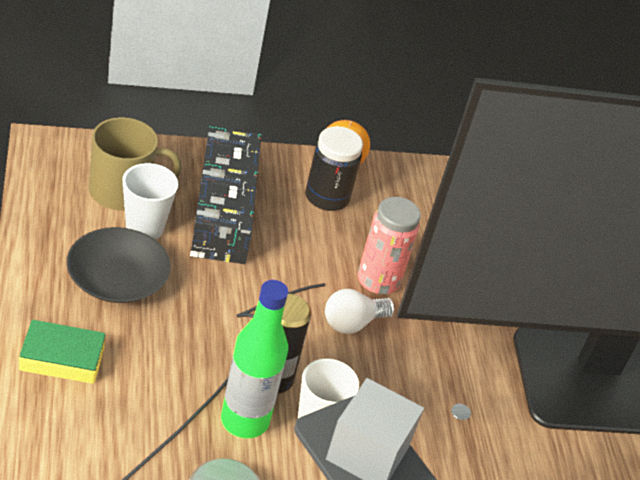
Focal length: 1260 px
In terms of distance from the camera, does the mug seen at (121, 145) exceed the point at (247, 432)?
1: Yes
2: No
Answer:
1
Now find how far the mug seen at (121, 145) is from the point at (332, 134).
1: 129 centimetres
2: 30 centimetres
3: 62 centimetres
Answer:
2
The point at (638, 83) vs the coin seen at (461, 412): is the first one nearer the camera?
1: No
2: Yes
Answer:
1
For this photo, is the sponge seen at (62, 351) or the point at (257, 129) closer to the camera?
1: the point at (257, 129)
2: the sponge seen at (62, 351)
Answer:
2
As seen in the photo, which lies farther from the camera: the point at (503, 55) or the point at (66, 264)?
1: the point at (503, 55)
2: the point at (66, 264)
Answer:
1
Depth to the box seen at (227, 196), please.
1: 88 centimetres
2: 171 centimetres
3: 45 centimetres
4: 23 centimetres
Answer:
2
